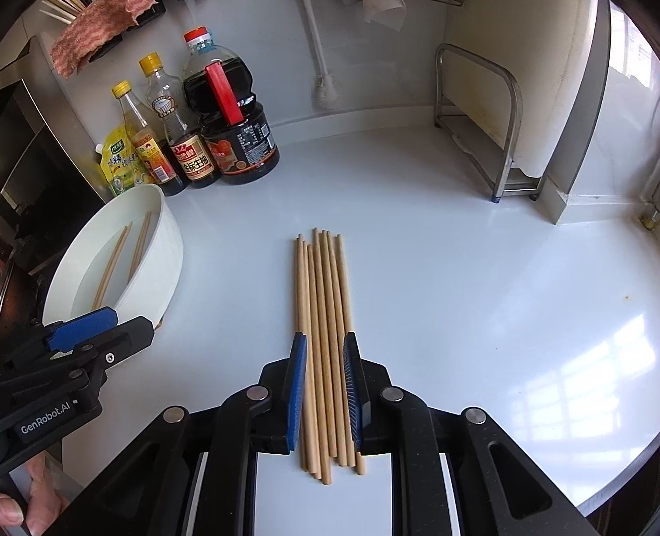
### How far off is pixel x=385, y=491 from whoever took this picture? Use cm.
15.1cm.

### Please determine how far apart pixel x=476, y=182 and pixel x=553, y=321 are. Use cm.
20.8cm.

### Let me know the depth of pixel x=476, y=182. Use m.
0.316m.

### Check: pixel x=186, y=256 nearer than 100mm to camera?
No.

